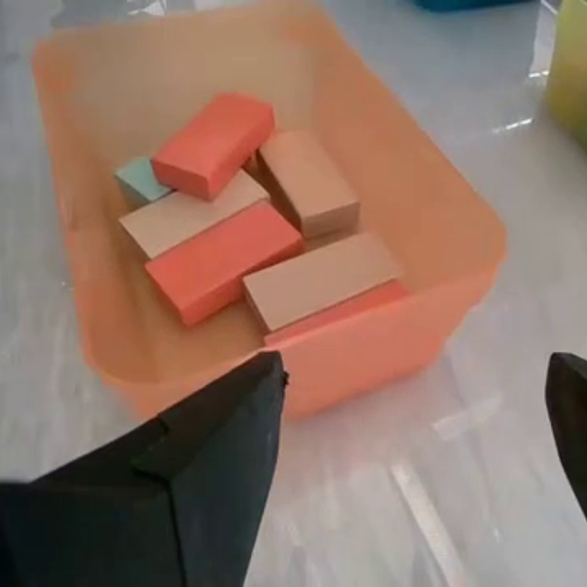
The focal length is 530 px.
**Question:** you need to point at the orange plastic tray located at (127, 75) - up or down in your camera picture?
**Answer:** up

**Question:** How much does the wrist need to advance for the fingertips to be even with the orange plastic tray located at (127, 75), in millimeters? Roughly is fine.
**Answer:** 163

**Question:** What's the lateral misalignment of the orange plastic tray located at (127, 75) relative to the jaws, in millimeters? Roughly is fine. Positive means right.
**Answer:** -117

